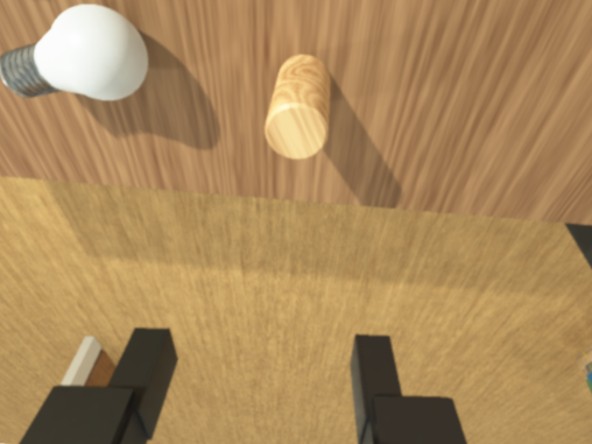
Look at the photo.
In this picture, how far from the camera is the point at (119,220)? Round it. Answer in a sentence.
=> The distance from the camera to the point at (119,220) is 137 centimeters.
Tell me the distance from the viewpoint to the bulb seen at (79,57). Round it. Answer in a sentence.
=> Along the camera's viewing axis, the bulb seen at (79,57) is 19 centimeters out.
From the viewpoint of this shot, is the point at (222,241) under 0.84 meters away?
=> no
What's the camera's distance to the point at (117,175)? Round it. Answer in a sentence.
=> The camera is separated from the point at (117,175) by 30 centimeters.
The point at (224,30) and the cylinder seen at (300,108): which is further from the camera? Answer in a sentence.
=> Measured from the camera, the farther of the point at (224,30) and the cylinder seen at (300,108) is the point at (224,30).
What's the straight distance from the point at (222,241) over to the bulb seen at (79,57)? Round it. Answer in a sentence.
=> The direct distance between the point at (222,241) and the bulb seen at (79,57) works out to 125 centimeters.
